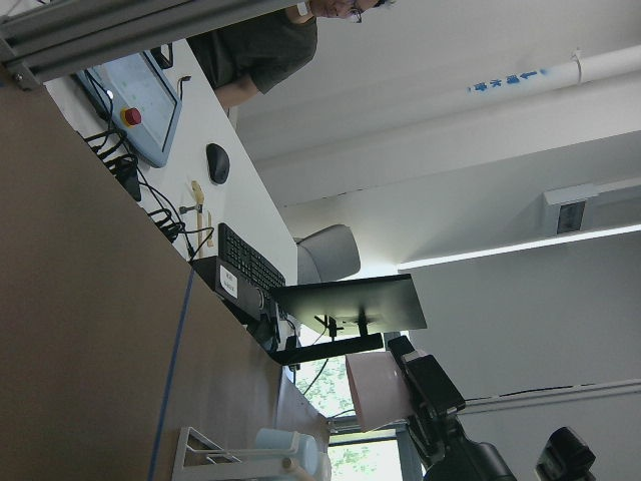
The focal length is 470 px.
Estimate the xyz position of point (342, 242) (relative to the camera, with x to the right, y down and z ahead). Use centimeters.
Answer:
(10.7, -0.6, 236.6)

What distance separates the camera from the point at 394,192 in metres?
2.385

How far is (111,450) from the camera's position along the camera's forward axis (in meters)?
0.512

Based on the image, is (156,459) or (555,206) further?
(555,206)

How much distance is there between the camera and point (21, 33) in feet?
1.498

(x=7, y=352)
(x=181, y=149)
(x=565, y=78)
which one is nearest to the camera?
(x=7, y=352)

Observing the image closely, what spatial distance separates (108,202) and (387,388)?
0.421 m

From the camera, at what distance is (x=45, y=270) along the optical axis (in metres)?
0.485

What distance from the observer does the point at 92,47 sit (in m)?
0.454

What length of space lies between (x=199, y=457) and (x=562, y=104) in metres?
2.300

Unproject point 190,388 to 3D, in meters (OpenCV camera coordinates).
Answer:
(-0.190, 0.211, 0.678)

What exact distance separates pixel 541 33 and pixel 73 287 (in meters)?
2.691

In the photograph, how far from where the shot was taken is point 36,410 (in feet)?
1.436

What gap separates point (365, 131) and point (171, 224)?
1810 mm

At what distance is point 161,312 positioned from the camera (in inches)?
25.87

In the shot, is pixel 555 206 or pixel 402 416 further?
pixel 555 206

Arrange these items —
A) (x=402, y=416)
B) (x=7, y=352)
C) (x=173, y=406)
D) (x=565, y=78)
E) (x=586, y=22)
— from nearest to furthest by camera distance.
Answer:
(x=7, y=352)
(x=402, y=416)
(x=173, y=406)
(x=565, y=78)
(x=586, y=22)

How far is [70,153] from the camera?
0.557 m

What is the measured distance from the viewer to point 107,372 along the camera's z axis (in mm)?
535

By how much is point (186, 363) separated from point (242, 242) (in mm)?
546

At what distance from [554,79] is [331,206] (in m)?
1.250

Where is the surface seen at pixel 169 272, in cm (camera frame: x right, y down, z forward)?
(-22.7, 4.3, 69.9)
